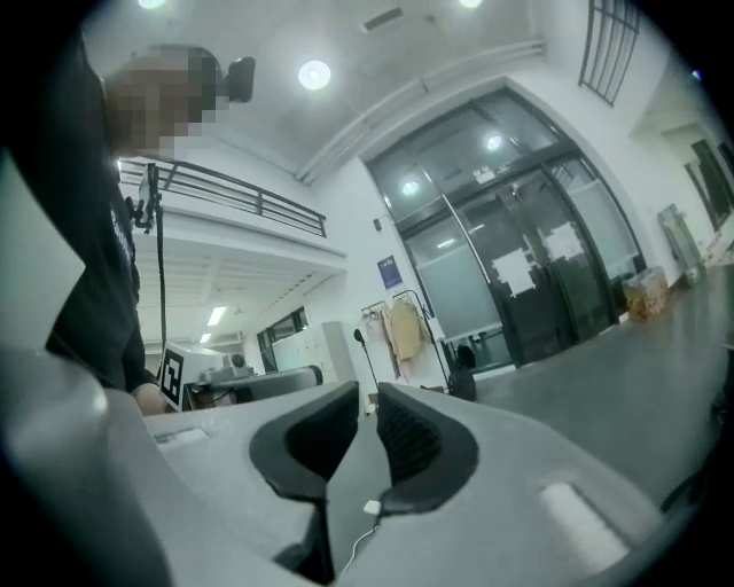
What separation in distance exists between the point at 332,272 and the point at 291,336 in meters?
2.298

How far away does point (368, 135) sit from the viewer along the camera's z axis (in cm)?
256.1

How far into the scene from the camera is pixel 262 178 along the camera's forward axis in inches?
89.16

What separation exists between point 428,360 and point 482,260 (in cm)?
155.6

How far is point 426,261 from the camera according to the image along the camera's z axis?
2559mm

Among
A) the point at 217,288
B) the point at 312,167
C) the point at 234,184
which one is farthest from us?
the point at 312,167

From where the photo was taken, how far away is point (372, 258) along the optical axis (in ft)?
8.784

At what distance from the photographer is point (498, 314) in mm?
2020

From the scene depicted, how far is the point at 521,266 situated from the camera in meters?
1.848

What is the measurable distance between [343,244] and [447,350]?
7.933ft

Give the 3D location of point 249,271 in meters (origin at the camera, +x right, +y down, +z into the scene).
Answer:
(-1.849, -0.341, 2.349)

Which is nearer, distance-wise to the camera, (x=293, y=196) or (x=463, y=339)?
(x=463, y=339)

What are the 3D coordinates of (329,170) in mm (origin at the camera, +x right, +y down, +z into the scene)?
(-822, -2542, 3094)

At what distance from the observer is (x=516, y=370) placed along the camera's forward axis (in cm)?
176.4

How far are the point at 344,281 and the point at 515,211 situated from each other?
111.25 inches

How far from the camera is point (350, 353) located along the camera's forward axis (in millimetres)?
2858

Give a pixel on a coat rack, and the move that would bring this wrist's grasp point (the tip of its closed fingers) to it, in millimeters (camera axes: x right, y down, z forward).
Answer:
(400, 328), offset (389, 379, 1970)

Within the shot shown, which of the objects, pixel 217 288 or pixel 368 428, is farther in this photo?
pixel 217 288
